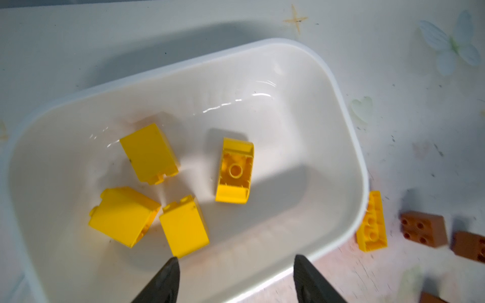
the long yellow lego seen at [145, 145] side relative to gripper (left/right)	Left
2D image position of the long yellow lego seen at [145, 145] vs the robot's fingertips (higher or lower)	Higher
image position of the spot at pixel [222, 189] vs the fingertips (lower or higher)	Higher
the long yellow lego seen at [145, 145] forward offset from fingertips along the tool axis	7.6 cm
